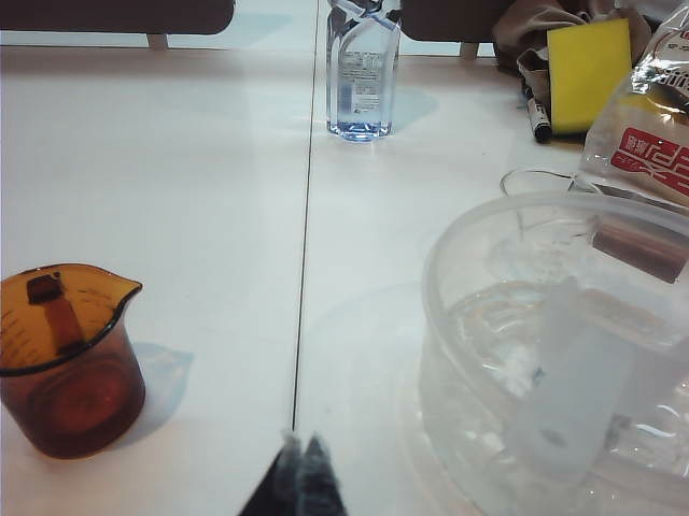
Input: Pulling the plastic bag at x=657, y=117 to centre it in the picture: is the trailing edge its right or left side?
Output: right
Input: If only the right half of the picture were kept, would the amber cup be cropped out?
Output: yes
